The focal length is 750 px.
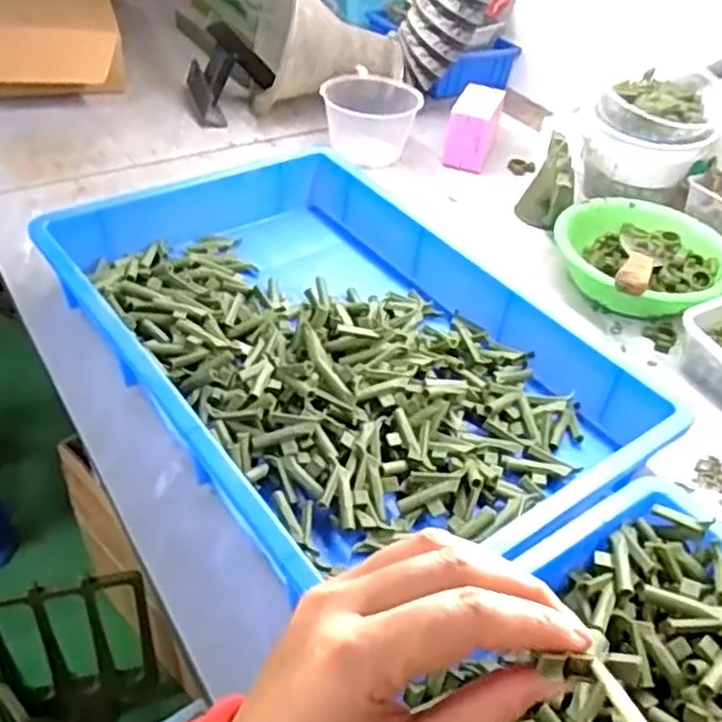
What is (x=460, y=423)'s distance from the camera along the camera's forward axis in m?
0.670

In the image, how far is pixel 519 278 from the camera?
0.904m

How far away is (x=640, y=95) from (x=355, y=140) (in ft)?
1.258

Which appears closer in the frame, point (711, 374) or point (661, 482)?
point (661, 482)

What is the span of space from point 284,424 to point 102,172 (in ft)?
1.827

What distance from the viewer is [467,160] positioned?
1.069 meters

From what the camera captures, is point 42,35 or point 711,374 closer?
point 711,374

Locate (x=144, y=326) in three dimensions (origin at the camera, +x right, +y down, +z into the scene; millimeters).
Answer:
(-203, -32, 703)

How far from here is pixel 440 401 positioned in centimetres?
66.0

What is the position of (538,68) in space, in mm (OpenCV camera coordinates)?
(297, -490, 1254)

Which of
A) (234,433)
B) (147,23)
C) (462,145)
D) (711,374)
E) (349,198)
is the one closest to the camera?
(234,433)

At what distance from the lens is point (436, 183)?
41.48 inches

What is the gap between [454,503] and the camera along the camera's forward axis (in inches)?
24.16

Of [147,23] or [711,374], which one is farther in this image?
[147,23]

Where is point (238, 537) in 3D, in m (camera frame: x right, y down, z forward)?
(-0.096, 0.139, 0.589)

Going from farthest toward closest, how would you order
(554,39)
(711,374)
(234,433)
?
(554,39) > (711,374) > (234,433)

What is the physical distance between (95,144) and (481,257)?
559mm

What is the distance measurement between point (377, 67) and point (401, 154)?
15.6 cm

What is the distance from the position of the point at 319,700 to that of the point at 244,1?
1286 millimetres

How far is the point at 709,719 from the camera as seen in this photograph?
17.72 inches

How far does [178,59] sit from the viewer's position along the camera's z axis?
1299mm

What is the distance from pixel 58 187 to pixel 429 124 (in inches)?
22.46

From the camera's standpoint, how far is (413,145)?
112.3cm
